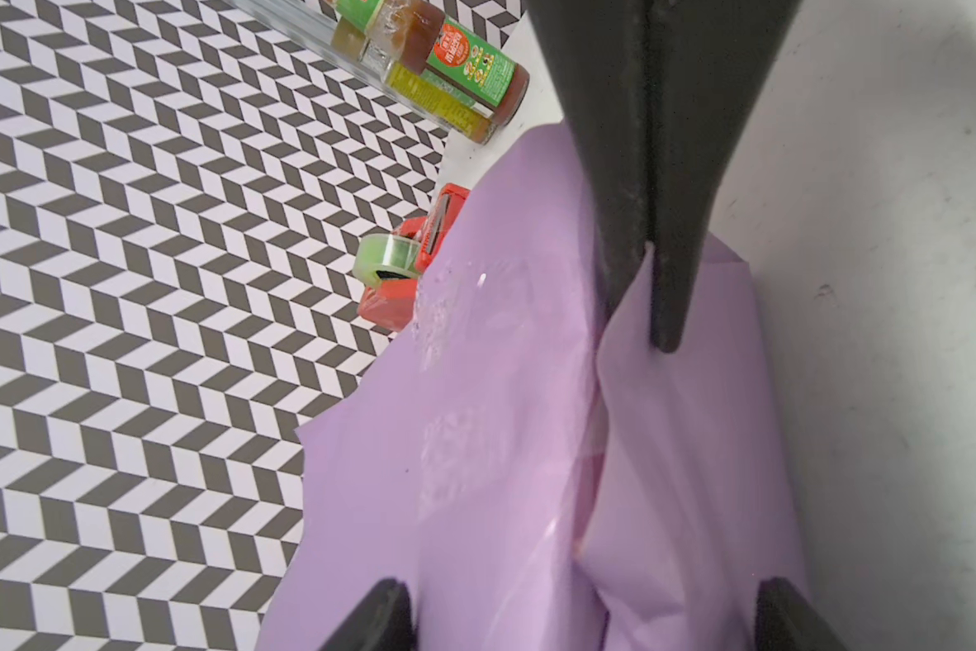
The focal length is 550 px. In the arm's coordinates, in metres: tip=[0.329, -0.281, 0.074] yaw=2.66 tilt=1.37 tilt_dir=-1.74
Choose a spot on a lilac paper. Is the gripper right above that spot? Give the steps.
Lilac paper: pixel (492, 431)
Where the gripper would land: (559, 594)
Error right in the picture ≈ 0.007 m (measured parallel to the ground, though from here the point appears left of the landing spot)
Error up in the picture ≈ 0.021 m
Picture right, in the arm's axes = (cos(yaw), sin(yaw)) = (cos(2.66), sin(2.66)) = (-0.886, 0.463)
Picture up, in the arm's axes = (-sin(yaw), cos(yaw)) = (-0.463, -0.886)
Move = error right * picture right + error up * picture up = 0.007 * (-0.886, 0.463) + 0.021 * (-0.463, -0.886) = (-0.016, -0.015) m
Goal = tip + move = (0.329, -0.281) + (-0.016, -0.015) = (0.313, -0.296) m
Length of the move = sqrt((-0.016)^2 + (-0.015)^2) = 0.022 m
Lined up (within 0.02 m)? 0.022 >= 0.02, so no
